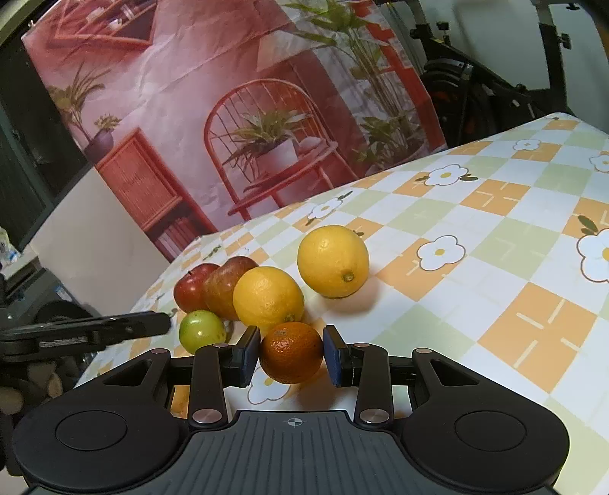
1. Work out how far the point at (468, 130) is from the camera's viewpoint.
Roughly 96.6 centimeters from the viewpoint.
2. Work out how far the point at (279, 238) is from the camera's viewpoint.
Roughly 41.8 centimeters from the viewpoint.
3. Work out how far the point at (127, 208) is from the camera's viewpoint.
Roughly 84.1 centimeters from the viewpoint.
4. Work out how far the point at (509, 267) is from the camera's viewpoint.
Roughly 14.9 centimeters from the viewpoint.
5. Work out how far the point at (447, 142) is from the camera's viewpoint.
Roughly 107.7 centimeters from the viewpoint.
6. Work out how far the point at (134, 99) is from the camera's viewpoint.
Roughly 71.5 centimeters from the viewpoint.
